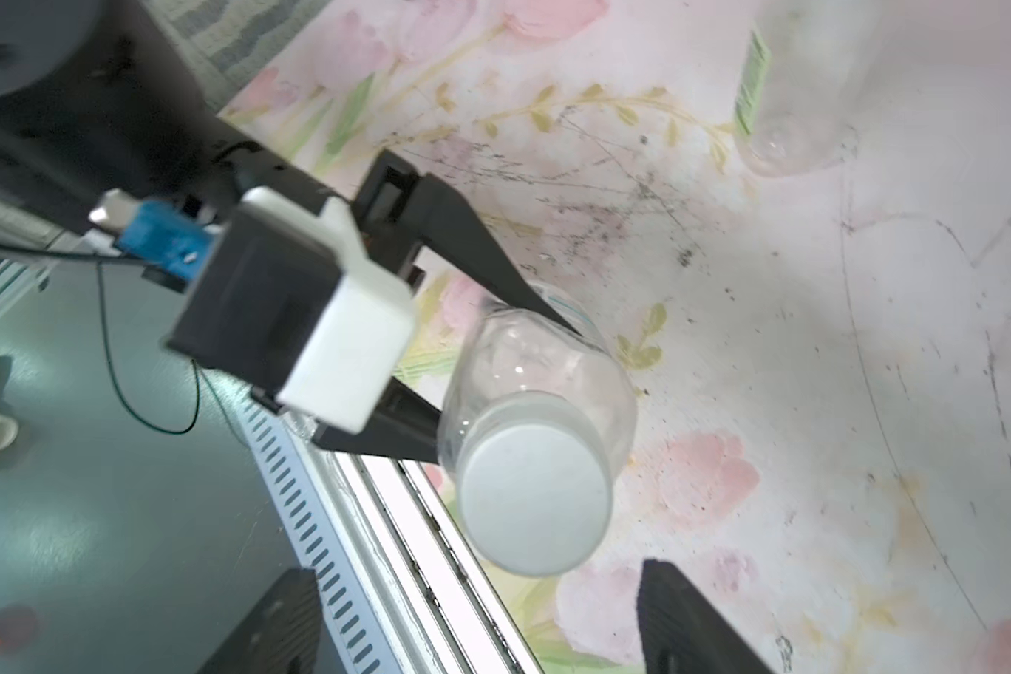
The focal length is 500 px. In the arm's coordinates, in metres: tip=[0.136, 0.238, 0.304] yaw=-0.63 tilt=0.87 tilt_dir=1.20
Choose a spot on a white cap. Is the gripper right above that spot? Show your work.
White cap: at (530, 481)
Where the gripper would land: (510, 574)
Offset right in the picture ~ 0.008 m
Offset up in the picture ~ 0.019 m
Picture right, in the arm's axes = (cos(yaw), sin(yaw)) = (cos(-0.63), sin(-0.63)) = (0.808, -0.589)
Picture up, in the arm's axes = (-sin(yaw), cos(yaw)) = (0.589, 0.808)
Move = offset right * picture right + offset up * picture up = 0.008 * (0.808, -0.589) + 0.019 * (0.589, 0.808) = (0.018, 0.011) m
New position = tip + move = (0.136, 0.238) + (0.018, 0.011) = (0.154, 0.249) m
Distance to move = sqrt(0.018**2 + 0.011**2) = 0.021 m
Lined up (within 0.02 m)? 0.021 >= 0.02, so no
